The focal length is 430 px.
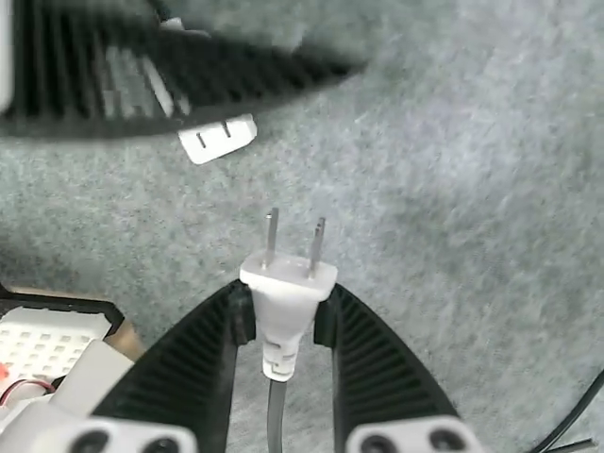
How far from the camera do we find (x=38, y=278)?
241mm

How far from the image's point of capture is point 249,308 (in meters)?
0.121

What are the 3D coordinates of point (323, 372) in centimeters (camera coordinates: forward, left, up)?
(27.2, -1.6, -9.5)

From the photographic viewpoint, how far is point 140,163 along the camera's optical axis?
0.703ft

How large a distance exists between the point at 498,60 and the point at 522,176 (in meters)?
0.061

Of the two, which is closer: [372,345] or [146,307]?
[372,345]

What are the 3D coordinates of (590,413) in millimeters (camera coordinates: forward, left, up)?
(292, -200, -132)

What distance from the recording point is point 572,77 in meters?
0.201

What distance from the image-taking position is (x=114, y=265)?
0.238 metres

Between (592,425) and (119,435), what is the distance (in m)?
0.341

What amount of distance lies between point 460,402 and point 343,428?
240 millimetres

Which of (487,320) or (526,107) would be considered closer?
(526,107)

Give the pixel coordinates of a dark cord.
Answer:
[276, 415]

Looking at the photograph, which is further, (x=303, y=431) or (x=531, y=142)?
(x=303, y=431)

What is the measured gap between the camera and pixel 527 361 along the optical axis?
272 mm

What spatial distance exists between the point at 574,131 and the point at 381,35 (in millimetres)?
108

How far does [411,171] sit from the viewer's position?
219mm

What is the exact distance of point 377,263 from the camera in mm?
241

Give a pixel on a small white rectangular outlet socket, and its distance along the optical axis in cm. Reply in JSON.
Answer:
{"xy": [218, 141], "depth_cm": 19.2}
